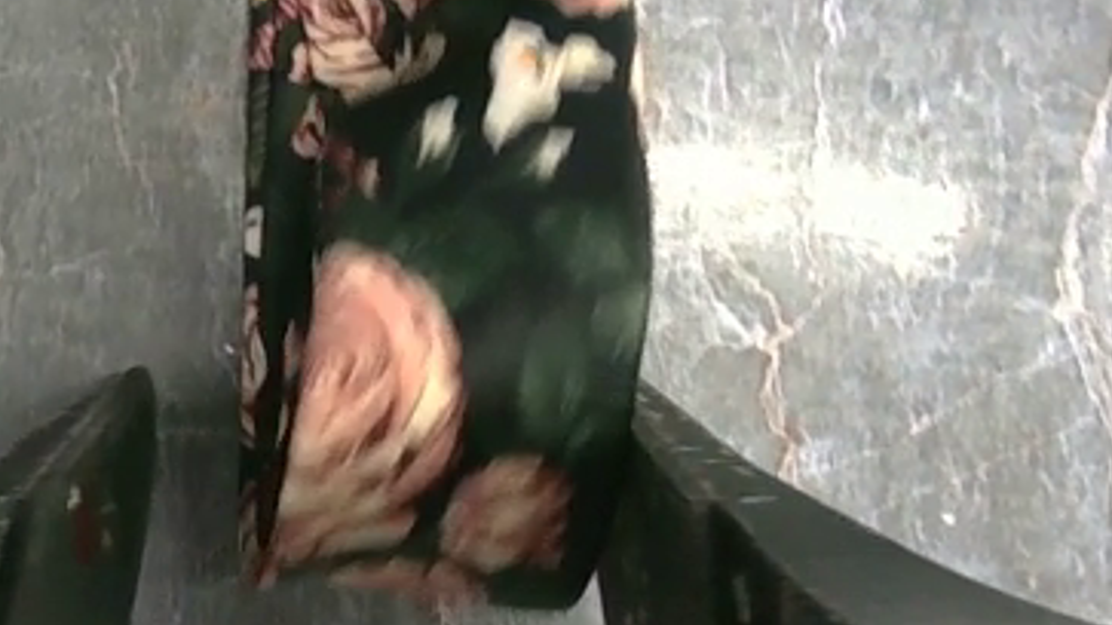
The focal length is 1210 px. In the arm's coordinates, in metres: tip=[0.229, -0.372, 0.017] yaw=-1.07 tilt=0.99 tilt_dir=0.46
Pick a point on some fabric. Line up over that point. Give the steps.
Fabric: at (448, 197)
Where the gripper would land: (369, 399)
Offset right in the image: about 0.007 m
Offset up in the image: about 0.020 m
Image right, in the arm's axes = (cos(yaw), sin(yaw)) = (cos(-1.07), sin(-1.07)) = (0.480, -0.877)
Image up, in the arm's axes = (-sin(yaw), cos(yaw)) = (0.877, 0.480)
Move = offset right * image right + offset up * image up = 0.007 * (0.480, -0.877) + 0.020 * (0.877, 0.480) = (0.021, 0.003) m
New position = tip + move = (0.229, -0.372) + (0.021, 0.003) = (0.250, -0.369) m
Length of the move = sqrt(0.021^2 + 0.003^2) = 0.021 m
Lined up already (within 0.02 m)? 0.021 >= 0.02, so no
